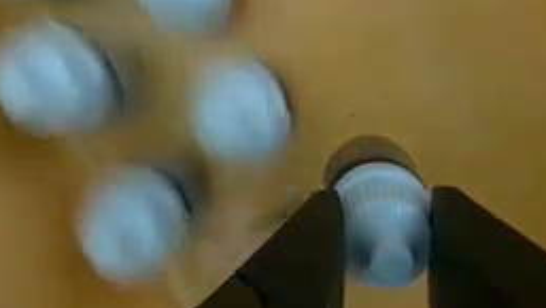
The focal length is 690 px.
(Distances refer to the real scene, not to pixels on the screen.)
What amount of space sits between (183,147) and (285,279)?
89 mm

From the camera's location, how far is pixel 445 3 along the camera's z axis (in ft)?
0.520

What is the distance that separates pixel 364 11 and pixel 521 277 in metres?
0.098

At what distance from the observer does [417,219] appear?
4.01 inches

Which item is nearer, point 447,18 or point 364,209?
point 364,209

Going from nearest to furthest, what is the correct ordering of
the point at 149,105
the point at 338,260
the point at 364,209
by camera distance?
the point at 338,260 < the point at 364,209 < the point at 149,105

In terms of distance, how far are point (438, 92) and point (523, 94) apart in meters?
0.020

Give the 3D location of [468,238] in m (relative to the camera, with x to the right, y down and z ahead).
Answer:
(0.024, 0.010, 0.084)

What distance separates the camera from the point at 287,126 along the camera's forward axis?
15.1 cm

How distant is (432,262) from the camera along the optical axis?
0.095 metres

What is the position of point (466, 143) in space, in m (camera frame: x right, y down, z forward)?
(0.046, -0.003, 0.161)

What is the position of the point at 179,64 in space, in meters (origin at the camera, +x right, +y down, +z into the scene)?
(-0.021, -0.020, 0.157)

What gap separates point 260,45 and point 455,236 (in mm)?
85

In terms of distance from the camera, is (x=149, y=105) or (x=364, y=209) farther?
(x=149, y=105)

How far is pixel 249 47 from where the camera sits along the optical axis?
157 millimetres

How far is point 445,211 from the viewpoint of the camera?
9.4cm

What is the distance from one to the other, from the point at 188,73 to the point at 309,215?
74 mm

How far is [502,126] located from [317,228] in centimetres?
8.9

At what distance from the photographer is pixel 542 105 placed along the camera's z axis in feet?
0.521

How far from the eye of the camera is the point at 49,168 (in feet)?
0.522

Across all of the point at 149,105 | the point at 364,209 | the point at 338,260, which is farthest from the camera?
the point at 149,105

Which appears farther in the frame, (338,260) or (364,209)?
(364,209)

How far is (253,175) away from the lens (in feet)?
0.520
